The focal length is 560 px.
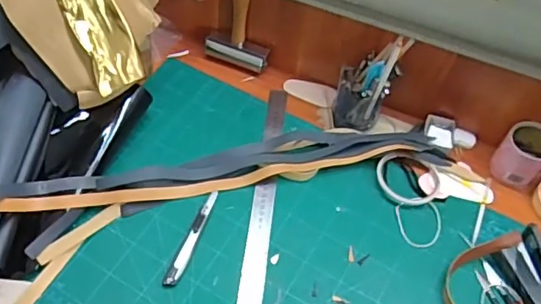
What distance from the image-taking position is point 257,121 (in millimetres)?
852

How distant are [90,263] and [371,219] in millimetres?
373

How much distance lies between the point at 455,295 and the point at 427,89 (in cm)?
30.1

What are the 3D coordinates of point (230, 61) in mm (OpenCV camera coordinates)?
(-68, -149, 925)

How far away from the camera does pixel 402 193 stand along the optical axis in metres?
0.794

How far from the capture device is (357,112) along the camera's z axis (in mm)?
825

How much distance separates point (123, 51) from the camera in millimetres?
761

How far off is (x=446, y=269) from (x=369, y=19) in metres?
0.344

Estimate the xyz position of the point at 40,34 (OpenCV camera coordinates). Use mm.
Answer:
(-306, -156, 720)

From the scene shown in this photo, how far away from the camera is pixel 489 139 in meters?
0.859

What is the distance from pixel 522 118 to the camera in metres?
0.823

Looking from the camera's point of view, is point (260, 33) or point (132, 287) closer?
point (132, 287)

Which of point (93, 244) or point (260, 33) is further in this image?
point (260, 33)

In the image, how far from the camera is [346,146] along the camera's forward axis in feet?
2.681

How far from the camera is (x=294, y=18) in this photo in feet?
2.766

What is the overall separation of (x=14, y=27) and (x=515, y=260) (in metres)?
0.701

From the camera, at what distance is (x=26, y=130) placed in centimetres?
72.4

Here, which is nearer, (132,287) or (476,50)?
(132,287)

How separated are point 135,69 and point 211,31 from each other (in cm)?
18.0

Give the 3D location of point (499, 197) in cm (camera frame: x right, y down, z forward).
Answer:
(30.9, 6.3, 80.2)

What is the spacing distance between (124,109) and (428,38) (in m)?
0.434

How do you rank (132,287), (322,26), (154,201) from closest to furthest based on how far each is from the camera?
1. (132,287)
2. (154,201)
3. (322,26)

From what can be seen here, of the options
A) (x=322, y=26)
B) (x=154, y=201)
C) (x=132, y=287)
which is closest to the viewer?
(x=132, y=287)
